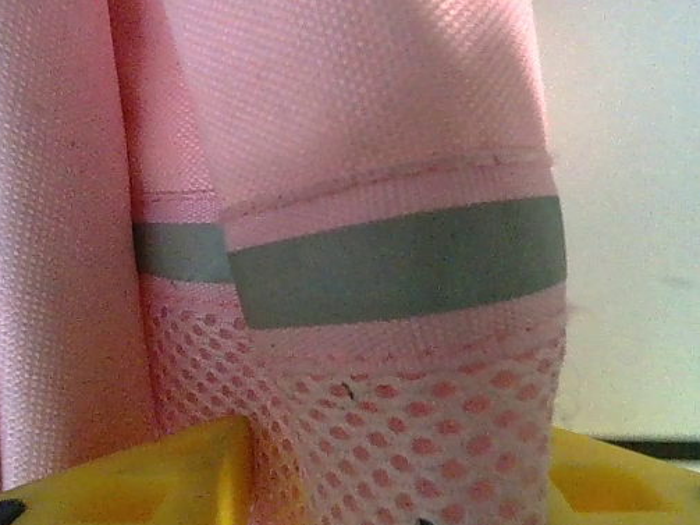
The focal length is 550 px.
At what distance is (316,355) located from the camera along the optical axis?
66mm

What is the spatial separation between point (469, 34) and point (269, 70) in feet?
0.078

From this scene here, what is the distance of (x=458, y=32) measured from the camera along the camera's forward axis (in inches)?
2.38

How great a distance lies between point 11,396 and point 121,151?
1.66 inches

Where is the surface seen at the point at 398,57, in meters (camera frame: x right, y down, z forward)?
(0.005, -0.023, 0.061)

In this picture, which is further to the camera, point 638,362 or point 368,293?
point 638,362

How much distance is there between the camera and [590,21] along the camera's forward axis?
0.085m

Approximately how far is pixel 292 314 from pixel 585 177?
0.053 meters

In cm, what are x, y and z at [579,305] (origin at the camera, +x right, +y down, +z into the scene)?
(3.8, 0.7, 9.1)

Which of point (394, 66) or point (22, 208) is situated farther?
point (22, 208)

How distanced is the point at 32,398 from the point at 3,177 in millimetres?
34

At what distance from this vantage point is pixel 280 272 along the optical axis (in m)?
0.067

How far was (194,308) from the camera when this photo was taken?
90mm

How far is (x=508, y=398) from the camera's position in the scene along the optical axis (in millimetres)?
58

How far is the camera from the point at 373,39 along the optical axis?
61 millimetres

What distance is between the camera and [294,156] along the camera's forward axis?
2.55 inches

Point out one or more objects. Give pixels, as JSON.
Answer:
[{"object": "mesh pocket", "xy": [427, 443]}]
